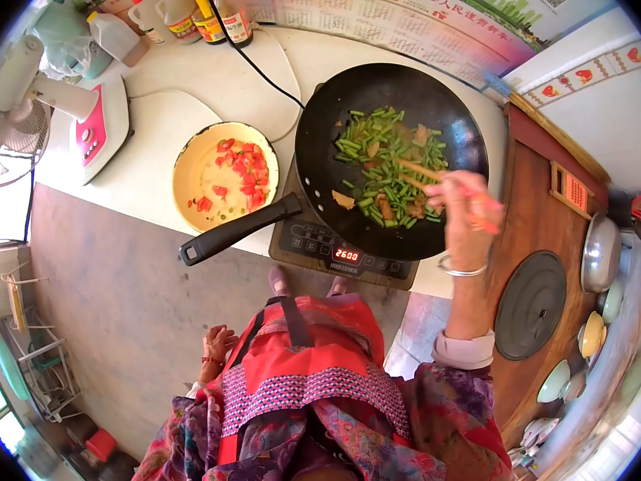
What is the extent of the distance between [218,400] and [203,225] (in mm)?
363

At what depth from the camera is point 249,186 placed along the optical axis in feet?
1.543

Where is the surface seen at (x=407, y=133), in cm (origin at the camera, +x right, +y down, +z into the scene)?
(15.8, -19.4, 40.0)

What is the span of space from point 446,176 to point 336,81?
0.240 m

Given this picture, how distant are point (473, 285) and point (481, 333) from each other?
7.5 cm

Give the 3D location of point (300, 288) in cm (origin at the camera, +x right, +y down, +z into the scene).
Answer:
(-9.6, 23.3, 118.8)

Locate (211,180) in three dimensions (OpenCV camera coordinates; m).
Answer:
(-0.228, -0.125, 0.471)

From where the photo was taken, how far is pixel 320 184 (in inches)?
14.70

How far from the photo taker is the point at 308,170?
0.352 meters

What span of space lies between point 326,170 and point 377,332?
15.31 inches

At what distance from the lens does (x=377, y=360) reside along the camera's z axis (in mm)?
399

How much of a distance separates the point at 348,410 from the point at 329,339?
18.3 centimetres

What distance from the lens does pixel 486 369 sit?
0.812 ft

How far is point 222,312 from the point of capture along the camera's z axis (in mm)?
1182

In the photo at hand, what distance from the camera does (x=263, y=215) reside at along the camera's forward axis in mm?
318

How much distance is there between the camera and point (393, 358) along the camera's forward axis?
1108 mm

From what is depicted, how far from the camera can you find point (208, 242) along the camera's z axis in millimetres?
294
